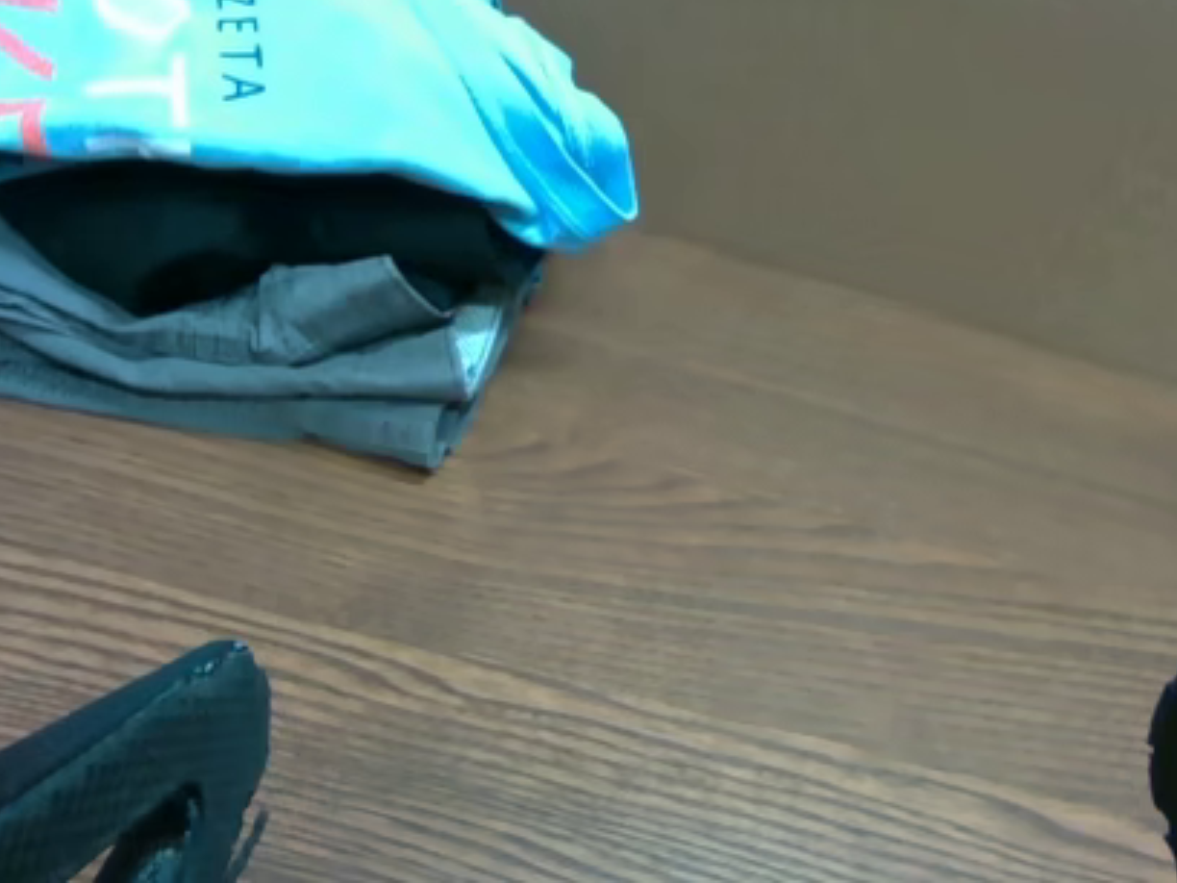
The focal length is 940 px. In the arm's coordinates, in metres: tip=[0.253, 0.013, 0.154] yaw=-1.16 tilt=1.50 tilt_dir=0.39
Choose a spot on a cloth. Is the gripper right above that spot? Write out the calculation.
Cloth: pixel (226, 30)
Going straight down, the gripper lands: below the image
Offset right in the image ≈ -0.176 m
Offset up in the image ≈ 0.294 m
Image right, in the arm's axes = (cos(yaw), sin(yaw)) = (cos(-1.16), sin(-1.16)) = (0.399, -0.917)
Image up, in the arm's axes = (-sin(yaw), cos(yaw)) = (0.917, 0.399)
Move = offset right * image right + offset up * image up = -0.176 * (0.399, -0.917) + 0.294 * (0.917, 0.399) = (0.199, 0.279) m
Target = tip + move = (0.253, 0.013) + (0.199, 0.279) = (0.452, 0.292) m
Length of the move = sqrt(0.199^2 + 0.279^2) = 0.343 m
Lined up (within 0.02 m)? 0.343 >= 0.02, so no
